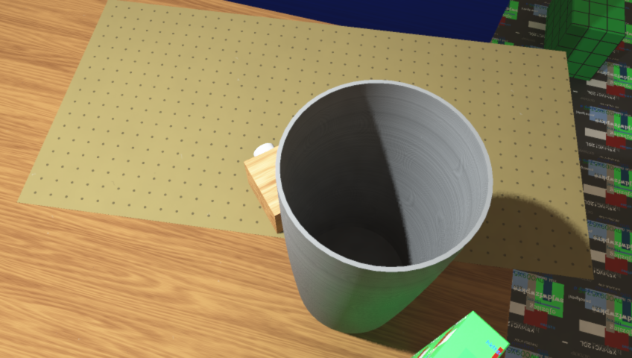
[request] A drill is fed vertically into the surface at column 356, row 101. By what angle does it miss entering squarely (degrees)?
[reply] 90 deg
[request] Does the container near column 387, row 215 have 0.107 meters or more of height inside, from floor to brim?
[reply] yes
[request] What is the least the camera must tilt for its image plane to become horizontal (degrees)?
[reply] 27 deg
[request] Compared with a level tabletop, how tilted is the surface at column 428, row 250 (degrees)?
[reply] 87 deg
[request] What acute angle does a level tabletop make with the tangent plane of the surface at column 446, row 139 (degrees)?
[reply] 90 deg
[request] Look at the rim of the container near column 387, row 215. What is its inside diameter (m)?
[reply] 0.108 meters
